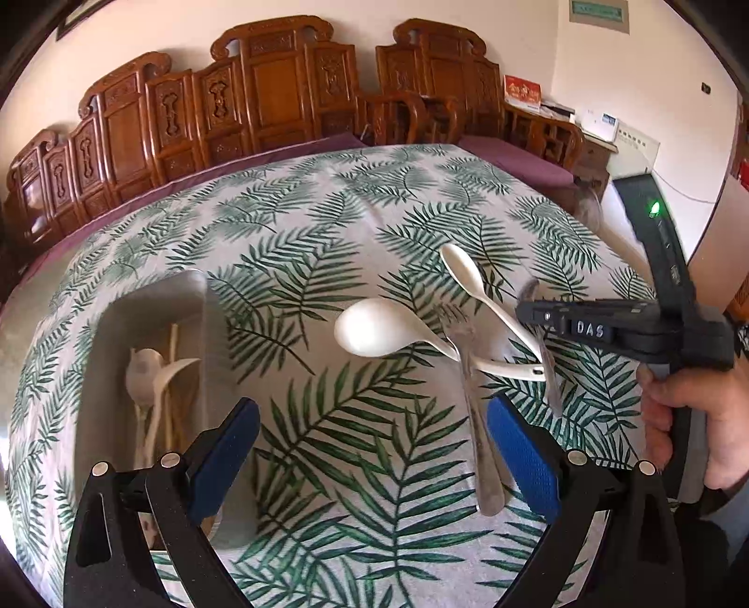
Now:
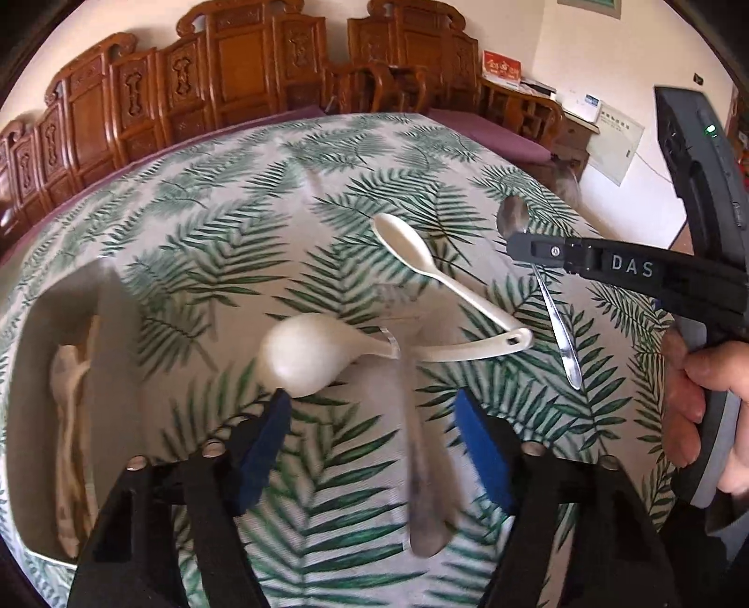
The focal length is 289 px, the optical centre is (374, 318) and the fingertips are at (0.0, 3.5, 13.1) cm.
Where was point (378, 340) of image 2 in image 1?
[447, 346]
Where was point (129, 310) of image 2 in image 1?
[218, 320]
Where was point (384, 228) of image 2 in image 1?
[448, 257]
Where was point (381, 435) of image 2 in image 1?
[455, 421]
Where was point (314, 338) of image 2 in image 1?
[398, 345]
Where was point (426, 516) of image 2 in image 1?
[491, 483]
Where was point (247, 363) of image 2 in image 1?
[341, 368]
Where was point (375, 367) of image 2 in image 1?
[447, 368]
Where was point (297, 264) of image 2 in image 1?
[373, 286]
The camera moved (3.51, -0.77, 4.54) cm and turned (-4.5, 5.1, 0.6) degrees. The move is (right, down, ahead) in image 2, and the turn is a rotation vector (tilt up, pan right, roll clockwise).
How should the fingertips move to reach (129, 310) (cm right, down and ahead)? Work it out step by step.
Match in image 1: (218, 320)
Lens distortion: too large to triangulate
Depth ≈ 15.5 cm
Right of the camera ≈ -17.9 cm
Down from the camera ≈ -0.6 cm
Offset = (right, down, depth) − fingertips = (-17.9, -0.6, 15.5) − (0.0, 3.5, 13.1) = (-17.9, -4.1, 2.4) cm
Would the fingertips close on that exact spot? no
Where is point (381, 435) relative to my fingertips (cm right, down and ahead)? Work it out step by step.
Match in image 1: (455, 421)
Lens distortion: too large to triangulate
Depth ≈ 14.3 cm
Right of the camera ≈ 0.4 cm
Down from the camera ≈ 6.2 cm
Offset = (right, down, depth) − fingertips = (0.4, 6.2, 14.3) − (0.0, 3.5, 13.1) = (0.4, 2.7, 1.2) cm
Would the fingertips close on that exact spot? no
